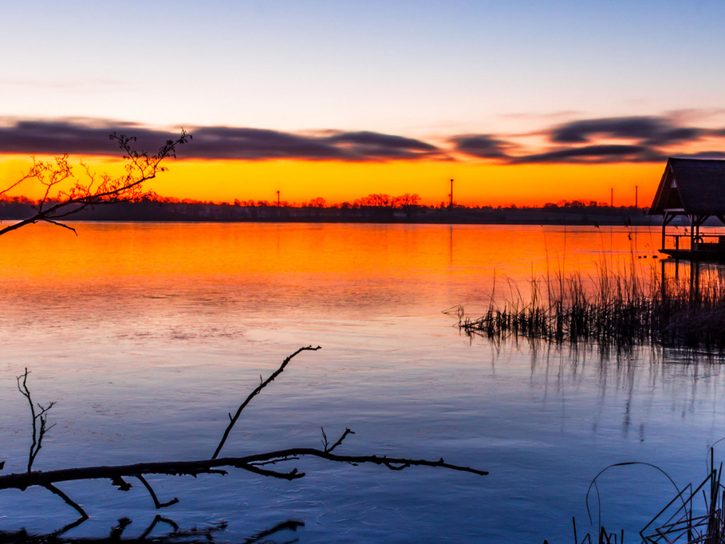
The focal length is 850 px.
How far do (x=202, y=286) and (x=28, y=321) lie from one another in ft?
34.2

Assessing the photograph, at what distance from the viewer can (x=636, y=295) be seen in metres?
20.9

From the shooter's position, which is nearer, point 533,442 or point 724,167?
point 533,442

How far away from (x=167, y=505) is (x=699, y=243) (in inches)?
1756

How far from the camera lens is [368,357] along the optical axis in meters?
16.0

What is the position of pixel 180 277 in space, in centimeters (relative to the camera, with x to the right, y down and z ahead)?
(-741, 22, 3418)

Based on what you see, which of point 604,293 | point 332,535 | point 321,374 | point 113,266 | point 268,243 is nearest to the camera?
point 332,535

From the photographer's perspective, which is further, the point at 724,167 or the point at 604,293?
the point at 724,167

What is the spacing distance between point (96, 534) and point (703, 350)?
13.9 metres

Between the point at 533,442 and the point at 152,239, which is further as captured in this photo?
the point at 152,239

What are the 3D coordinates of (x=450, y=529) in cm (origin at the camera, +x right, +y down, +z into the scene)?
(73, 213, 696)

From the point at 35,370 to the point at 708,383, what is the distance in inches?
438

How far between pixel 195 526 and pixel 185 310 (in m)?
16.5

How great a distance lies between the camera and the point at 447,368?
15.1 m

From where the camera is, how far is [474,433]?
1048 centimetres

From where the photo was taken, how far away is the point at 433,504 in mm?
7608

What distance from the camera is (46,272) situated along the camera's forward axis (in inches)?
1394

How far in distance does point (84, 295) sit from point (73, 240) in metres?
46.3

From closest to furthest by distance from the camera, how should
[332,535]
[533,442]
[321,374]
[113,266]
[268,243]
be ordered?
[332,535] < [533,442] < [321,374] < [113,266] < [268,243]

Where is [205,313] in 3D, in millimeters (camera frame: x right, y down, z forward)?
(-4197, 1124, 22397)

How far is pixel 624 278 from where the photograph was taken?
2825cm

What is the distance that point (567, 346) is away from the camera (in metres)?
17.9

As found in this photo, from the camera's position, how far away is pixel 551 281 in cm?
3422
